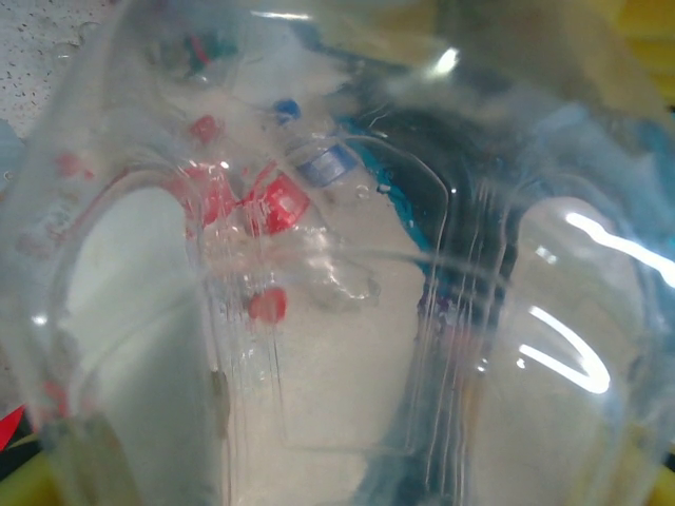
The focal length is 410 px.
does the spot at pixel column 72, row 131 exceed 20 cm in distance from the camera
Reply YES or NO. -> YES
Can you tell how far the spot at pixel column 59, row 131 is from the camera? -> 27.3 cm
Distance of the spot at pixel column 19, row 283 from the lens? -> 21.6 cm
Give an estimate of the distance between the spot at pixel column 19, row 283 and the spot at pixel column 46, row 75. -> 17.2 cm
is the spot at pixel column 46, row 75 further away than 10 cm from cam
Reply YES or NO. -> YES
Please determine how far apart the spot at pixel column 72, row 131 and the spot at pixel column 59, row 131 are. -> 0.8 cm
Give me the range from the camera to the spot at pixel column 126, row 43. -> 30.9 cm
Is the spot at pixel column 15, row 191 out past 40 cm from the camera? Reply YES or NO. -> NO
